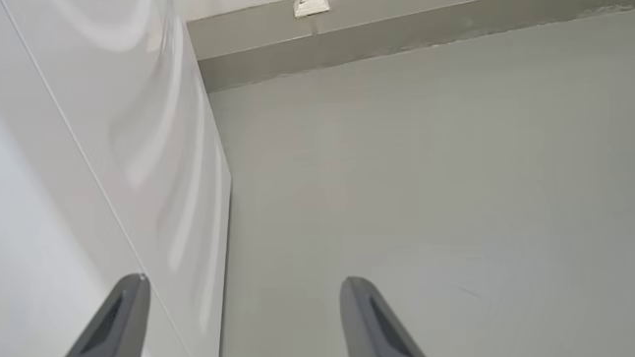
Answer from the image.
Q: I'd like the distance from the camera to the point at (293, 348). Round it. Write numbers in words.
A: Forty-eight centimetres
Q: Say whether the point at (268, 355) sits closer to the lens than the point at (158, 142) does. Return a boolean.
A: False
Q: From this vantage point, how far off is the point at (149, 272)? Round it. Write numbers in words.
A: Thirty-three centimetres
